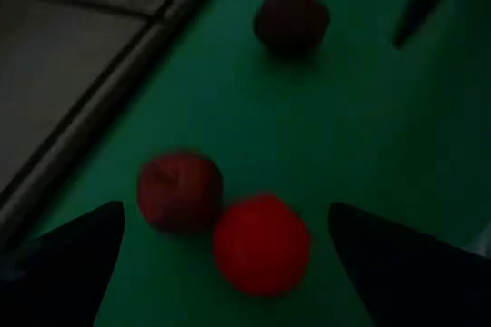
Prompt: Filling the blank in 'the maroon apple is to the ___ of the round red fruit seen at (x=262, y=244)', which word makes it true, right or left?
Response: left

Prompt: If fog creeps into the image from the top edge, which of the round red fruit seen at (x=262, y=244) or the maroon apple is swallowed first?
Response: the maroon apple

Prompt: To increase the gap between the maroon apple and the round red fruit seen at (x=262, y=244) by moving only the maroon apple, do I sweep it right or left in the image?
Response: left

